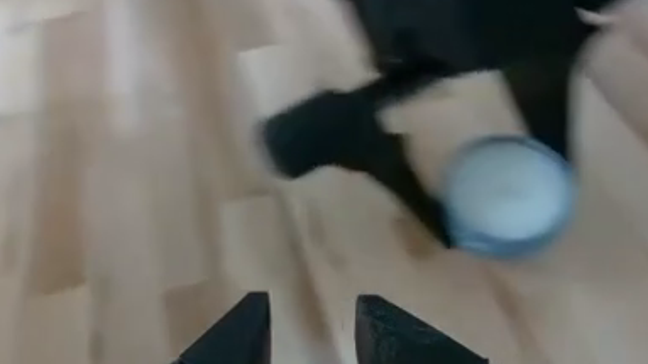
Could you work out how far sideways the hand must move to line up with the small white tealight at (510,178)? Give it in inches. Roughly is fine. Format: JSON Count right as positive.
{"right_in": 4}
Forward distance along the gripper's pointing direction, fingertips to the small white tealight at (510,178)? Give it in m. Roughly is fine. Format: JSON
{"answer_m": 0.18}
